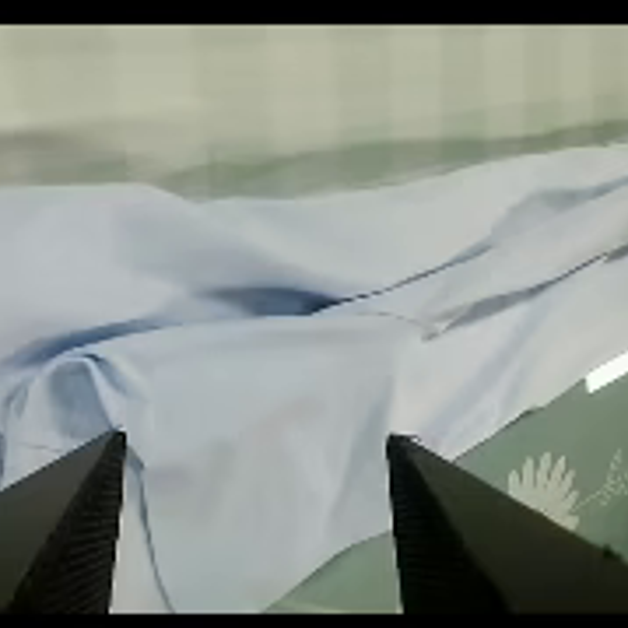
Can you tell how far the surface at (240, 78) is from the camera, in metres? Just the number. 0.357
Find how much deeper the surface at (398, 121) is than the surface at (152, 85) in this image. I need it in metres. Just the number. 0.095
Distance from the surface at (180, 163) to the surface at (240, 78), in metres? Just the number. 0.047
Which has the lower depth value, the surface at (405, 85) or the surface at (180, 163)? surface at (180, 163)
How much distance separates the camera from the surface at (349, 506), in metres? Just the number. 0.430
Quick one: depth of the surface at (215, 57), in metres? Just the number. 0.348
